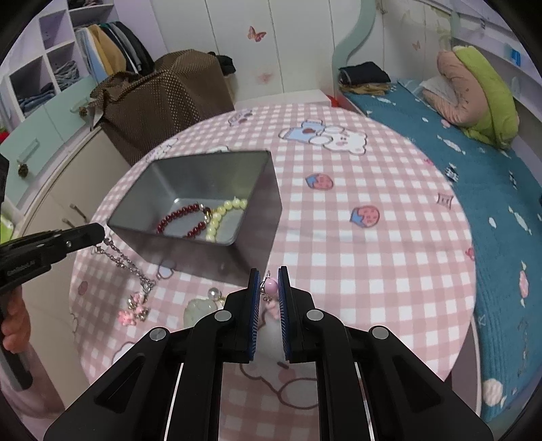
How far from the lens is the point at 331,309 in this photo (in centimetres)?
14.5

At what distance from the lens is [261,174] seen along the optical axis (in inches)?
5.72

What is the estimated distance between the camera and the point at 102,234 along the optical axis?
0.148 metres

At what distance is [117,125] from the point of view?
0.715 metres

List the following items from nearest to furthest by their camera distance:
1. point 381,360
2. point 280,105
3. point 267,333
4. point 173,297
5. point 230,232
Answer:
point 381,360
point 267,333
point 173,297
point 230,232
point 280,105

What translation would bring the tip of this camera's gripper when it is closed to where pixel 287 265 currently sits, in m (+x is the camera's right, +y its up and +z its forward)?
(0.016, 0.002, 0.047)

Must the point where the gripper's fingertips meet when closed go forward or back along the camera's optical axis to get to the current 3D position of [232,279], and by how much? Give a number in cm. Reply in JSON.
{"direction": "forward", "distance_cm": 3.2}

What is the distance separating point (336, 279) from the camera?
6.27 inches

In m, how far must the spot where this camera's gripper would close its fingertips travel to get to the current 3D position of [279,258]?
0.054

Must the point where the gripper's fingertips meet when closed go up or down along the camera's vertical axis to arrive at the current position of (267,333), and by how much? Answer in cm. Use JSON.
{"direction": "down", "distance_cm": 4.5}

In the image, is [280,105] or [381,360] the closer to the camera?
[381,360]

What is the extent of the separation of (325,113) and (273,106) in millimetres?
118

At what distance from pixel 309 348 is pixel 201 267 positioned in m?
0.117

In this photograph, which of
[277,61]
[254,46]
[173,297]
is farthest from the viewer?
[277,61]

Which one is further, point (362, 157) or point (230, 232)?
point (362, 157)

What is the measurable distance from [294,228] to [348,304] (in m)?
0.087

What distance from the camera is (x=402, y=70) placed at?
1.034m

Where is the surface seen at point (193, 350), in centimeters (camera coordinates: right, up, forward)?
(-2.5, -4.2, 5.8)

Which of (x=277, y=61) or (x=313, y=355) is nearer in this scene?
(x=313, y=355)

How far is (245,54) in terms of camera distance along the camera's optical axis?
3.552 feet

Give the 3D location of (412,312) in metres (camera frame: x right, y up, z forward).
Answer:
(0.114, -0.069, 0.126)

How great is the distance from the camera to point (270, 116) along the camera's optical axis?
0.361m

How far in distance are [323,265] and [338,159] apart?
148 millimetres

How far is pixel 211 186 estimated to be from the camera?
0.221m

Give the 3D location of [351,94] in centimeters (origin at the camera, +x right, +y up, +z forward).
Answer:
(53.5, 83.4, 106.8)

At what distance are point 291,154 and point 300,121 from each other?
10.8 centimetres

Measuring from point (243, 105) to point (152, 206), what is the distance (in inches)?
53.13
